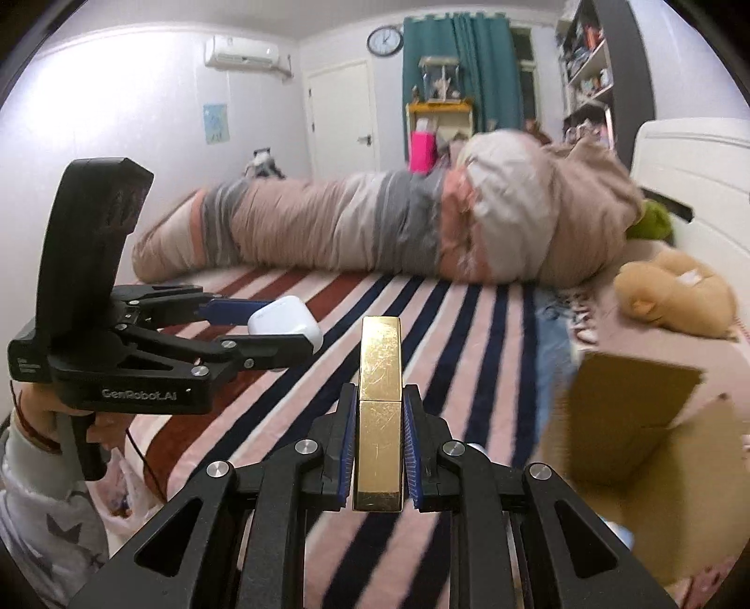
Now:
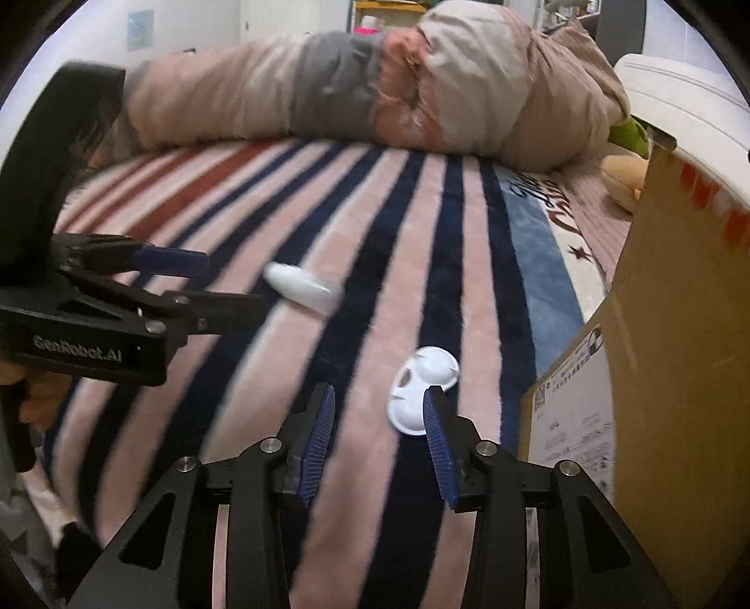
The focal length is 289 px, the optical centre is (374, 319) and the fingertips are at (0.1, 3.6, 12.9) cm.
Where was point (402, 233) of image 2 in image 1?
[459, 369]
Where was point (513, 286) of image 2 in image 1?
[530, 402]
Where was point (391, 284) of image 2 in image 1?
[449, 406]
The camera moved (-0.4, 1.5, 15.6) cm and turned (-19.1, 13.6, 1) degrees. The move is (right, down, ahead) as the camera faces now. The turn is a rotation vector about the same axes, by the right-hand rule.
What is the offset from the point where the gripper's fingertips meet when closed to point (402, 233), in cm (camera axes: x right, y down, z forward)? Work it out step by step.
Same point in image 1: (459, 369)
Lens distortion: too large to triangulate
Estimated depth ≈ 28.4 cm
Right of the camera ≈ 2.8 cm
Down from the camera ≈ -8.7 cm
Offset = (right, down, depth) − fingertips = (2.8, -8.7, 28.4) − (0.1, 3.6, 12.9) = (2.7, -12.3, 15.5) cm
Between the fingers? no
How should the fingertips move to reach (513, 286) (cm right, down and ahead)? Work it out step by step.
Same point in image 1: (530, 402)
Lens distortion: too large to triangulate
Estimated depth ≈ 24.8 cm
Right of the camera ≈ 13.0 cm
Down from the camera ≈ -3.1 cm
Offset = (right, down, depth) − fingertips = (13.0, -3.1, 24.8) − (0.1, 3.6, 12.9) = (12.9, -6.7, 11.9) cm
Between the fingers? no
